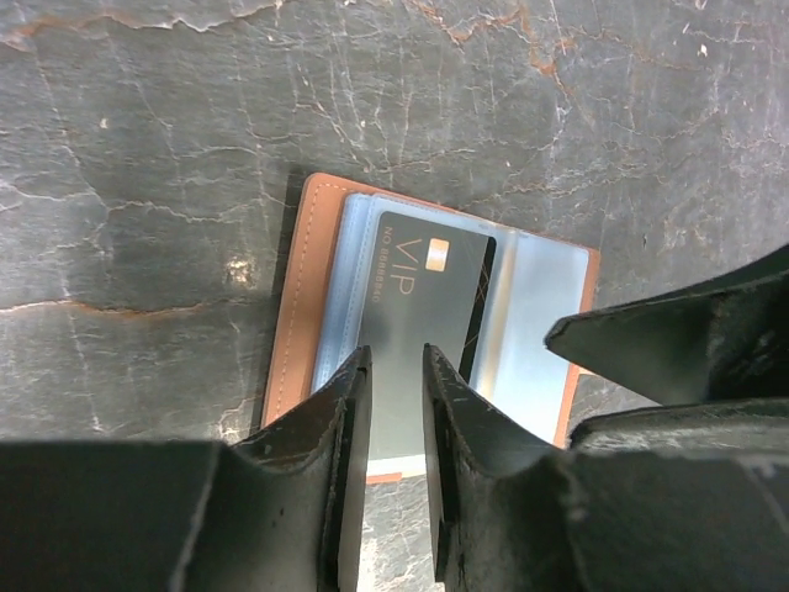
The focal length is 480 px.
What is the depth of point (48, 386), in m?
0.121
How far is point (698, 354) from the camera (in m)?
0.176
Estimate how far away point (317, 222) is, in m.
0.146
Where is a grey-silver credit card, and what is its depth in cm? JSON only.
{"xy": [432, 268], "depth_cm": 16.9}
